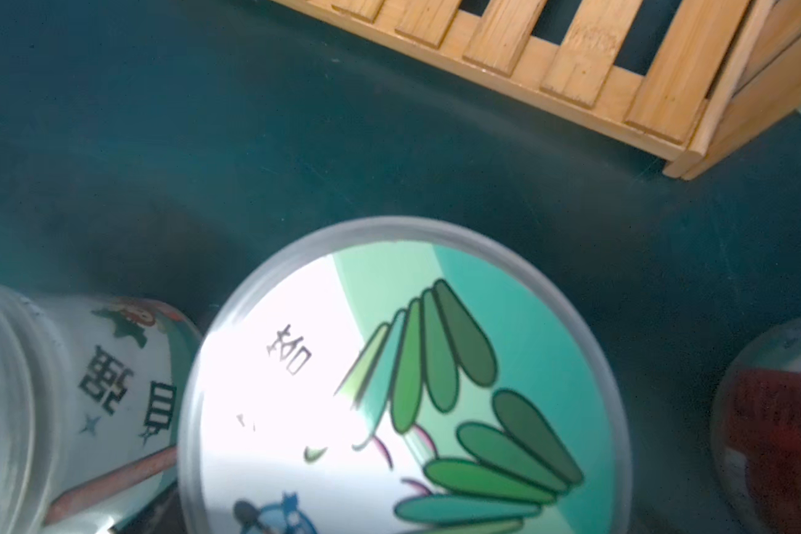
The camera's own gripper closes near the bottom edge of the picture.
Q1. Please tell me if, in the camera image, the end effector must shift up or down to be aimed at the jar at column 400, row 431.
A1. up

Q2. Camera distance of the jar at column 400, row 431? Report lengths in m. Number only.
A2. 0.074

Q3. How far is the jar at column 400, row 431 displaced sideways from the gripper fingers? Report lengths in m. Number only. Positive means right.
A3. +0.002

